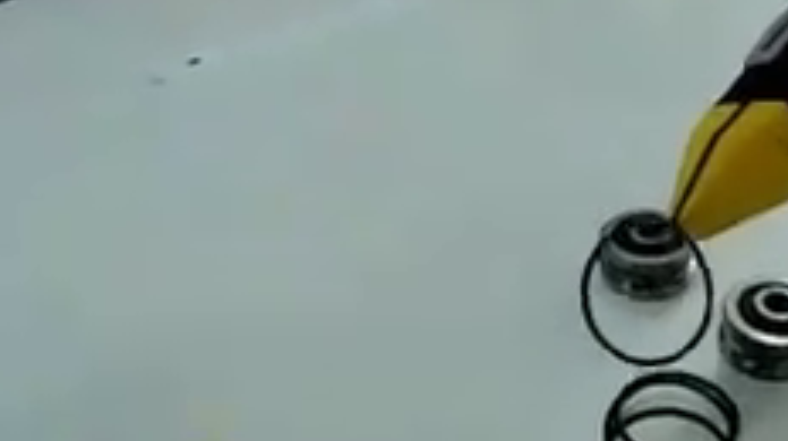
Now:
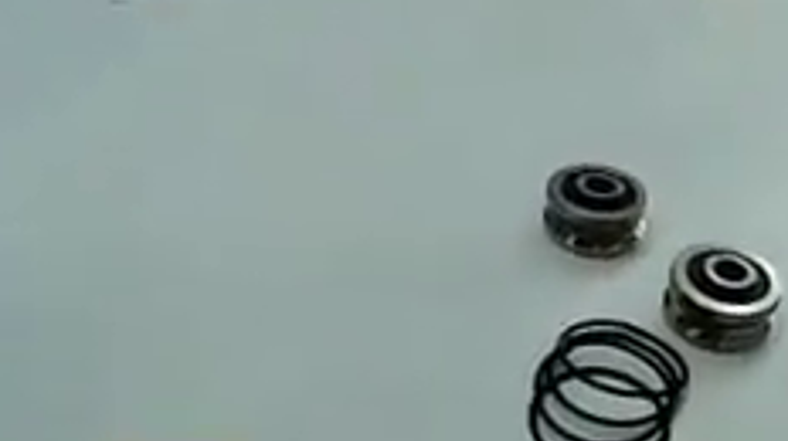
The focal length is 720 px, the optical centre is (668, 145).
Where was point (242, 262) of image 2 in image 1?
[315, 338]
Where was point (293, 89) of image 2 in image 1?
[343, 159]
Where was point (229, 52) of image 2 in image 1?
[275, 125]
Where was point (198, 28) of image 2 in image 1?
[242, 103]
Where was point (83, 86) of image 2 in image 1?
[136, 174]
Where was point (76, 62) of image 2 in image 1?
[126, 150]
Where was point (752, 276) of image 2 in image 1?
out of view
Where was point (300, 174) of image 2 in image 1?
[359, 245]
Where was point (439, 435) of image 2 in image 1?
out of view
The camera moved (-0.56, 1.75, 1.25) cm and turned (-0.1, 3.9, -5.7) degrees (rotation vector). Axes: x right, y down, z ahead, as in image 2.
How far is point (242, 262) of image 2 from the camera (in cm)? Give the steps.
Same point in image 1: (315, 338)
Lens distortion: too large to triangulate
Estimated depth ≈ 23.3 cm
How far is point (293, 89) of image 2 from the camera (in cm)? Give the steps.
Same point in image 1: (343, 159)
Lens distortion: too large to triangulate
Estimated depth ≈ 35.3 cm
